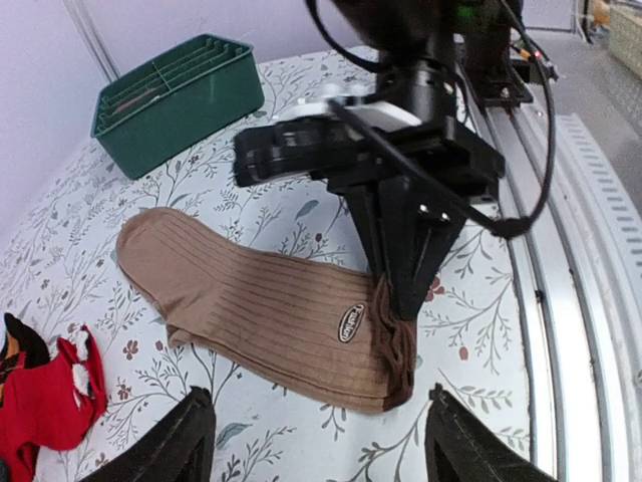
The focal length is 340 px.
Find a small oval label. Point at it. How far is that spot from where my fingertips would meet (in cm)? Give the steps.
Where the fingertips would meet: pixel (319, 409), depth ≈ 9.4 cm
Small oval label: pixel (351, 320), depth ≈ 20.1 cm
Forward = object depth - fingertip depth = 20.1 - 9.4 = 10.7 cm
Right of the fingertips ≈ 2.0 cm
Down from the fingertips ≈ -0.1 cm
Distance = √(forward² + right² + down²) = √(10.7² + 2.0² + (-0.1)²) = 10.9 cm
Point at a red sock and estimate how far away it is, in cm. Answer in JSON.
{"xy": [54, 401], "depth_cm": 19.5}
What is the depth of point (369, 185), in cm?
19.0
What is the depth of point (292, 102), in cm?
42.6
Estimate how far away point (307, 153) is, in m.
0.138
